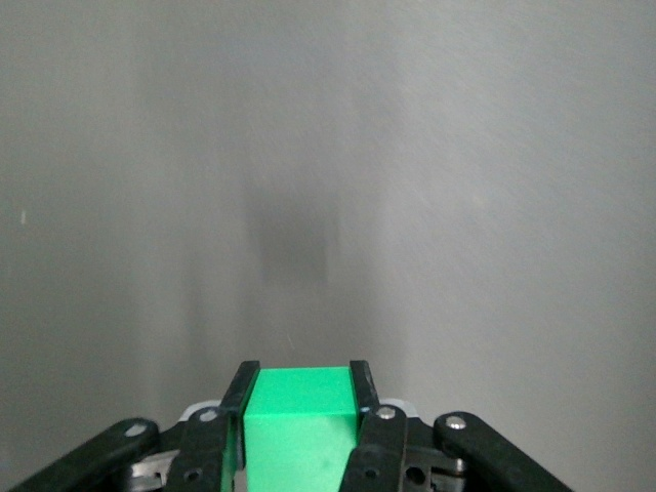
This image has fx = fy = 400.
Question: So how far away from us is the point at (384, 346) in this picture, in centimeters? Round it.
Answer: 22 centimeters

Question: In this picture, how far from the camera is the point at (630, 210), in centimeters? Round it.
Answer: 20 centimeters

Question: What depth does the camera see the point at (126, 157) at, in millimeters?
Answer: 225 millimeters

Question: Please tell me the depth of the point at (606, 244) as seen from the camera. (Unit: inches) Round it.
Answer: 8 inches

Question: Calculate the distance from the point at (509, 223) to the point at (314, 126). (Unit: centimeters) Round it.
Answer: 12 centimeters

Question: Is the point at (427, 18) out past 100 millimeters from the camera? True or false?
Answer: true

